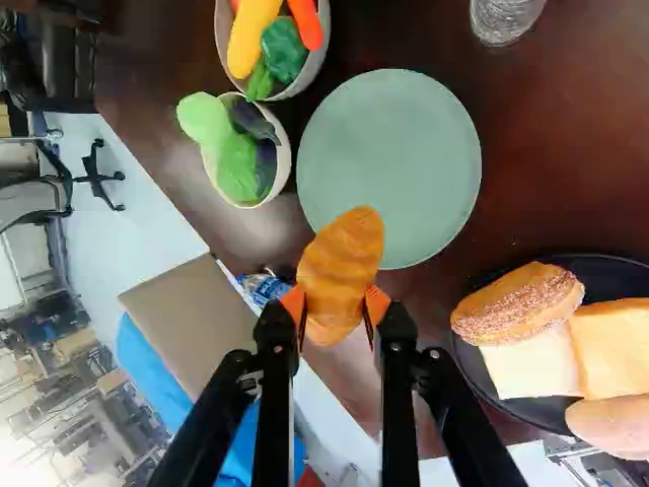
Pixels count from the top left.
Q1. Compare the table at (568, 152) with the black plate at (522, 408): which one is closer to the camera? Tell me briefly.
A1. Pretty sure it's the table.

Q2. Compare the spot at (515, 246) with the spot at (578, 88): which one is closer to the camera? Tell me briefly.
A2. Pretty sure it's the spot at (578, 88).

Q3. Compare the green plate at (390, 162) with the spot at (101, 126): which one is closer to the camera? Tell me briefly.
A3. Pretty sure it's the green plate at (390, 162).

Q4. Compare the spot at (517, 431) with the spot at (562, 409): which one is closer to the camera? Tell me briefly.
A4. Pretty sure it's the spot at (562, 409).

